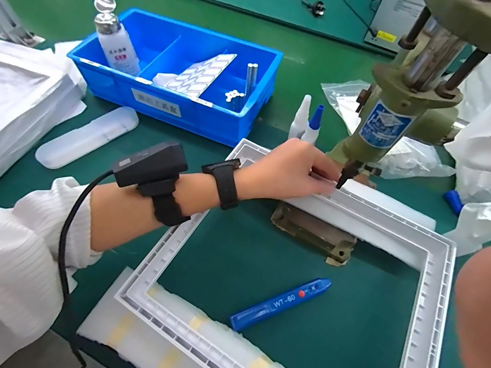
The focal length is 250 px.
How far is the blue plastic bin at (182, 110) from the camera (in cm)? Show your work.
Edge pixels: (82, 40), (267, 101)
True span ≈ 39.2 cm
Apparent span = √((267 - 82)² + (101 - 40)²) = 195 px
Depth = focal length · true span / apparent span = 250 · 39.2 / 195 = 50.3 cm
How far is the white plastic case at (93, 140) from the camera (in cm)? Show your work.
Edge pixels: (39, 162), (136, 113)
True span ≈ 20.2 cm
Apparent span = √((136 - 39)² + (162 - 113)²) = 109 px
Depth = focal length · true span / apparent span = 250 · 20.2 / 109 = 46.3 cm
